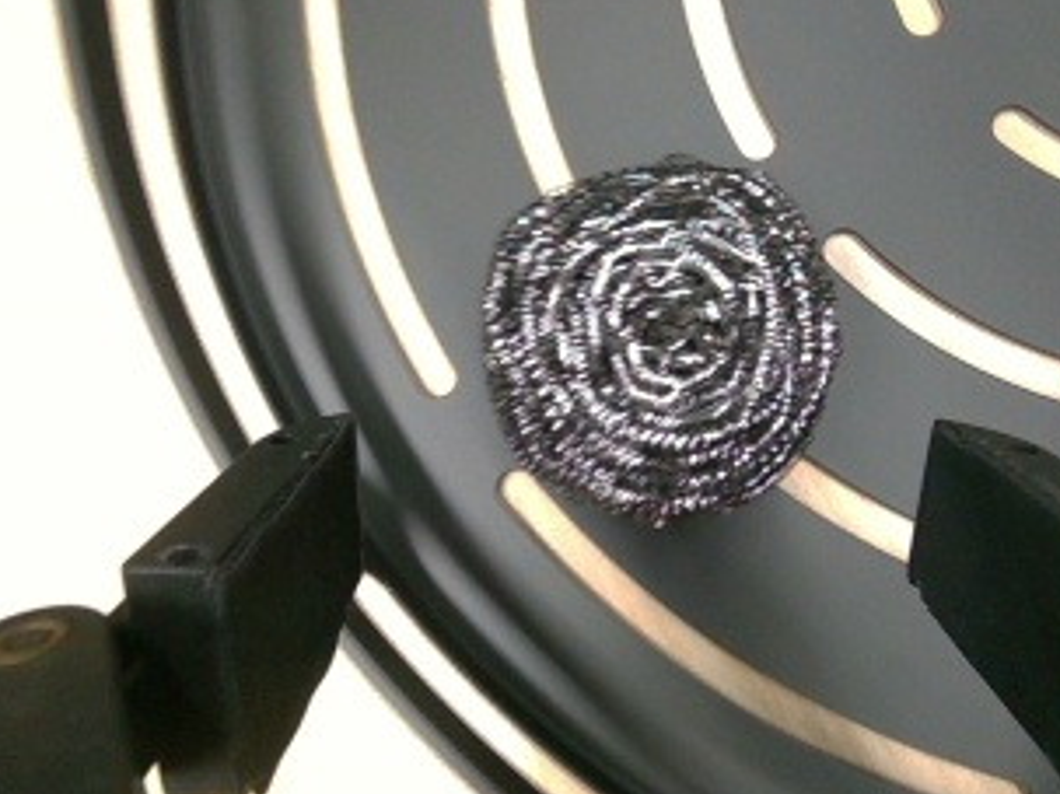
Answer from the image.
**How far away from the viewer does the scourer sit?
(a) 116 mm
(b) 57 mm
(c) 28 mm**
(a)

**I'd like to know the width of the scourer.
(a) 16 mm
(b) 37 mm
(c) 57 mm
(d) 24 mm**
(c)

